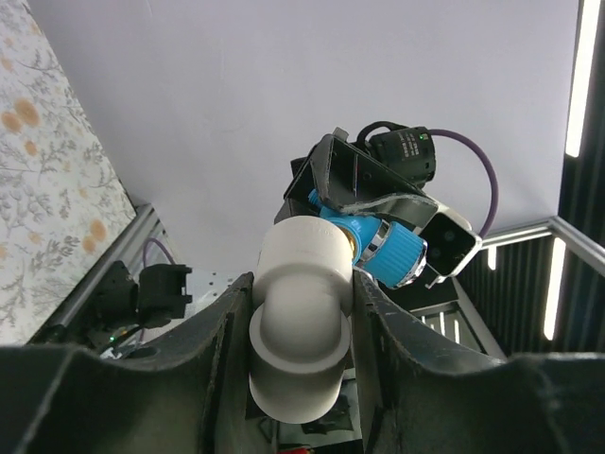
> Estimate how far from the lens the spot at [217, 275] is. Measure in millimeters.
Around 587 mm.
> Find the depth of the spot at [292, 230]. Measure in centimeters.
Around 14.0 cm.
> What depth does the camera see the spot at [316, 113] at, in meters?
Around 0.751 m.
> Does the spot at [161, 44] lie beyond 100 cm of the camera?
Nope.
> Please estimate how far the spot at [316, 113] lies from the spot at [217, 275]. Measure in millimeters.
Around 383 mm.
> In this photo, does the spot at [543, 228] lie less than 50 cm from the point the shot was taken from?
Nope.
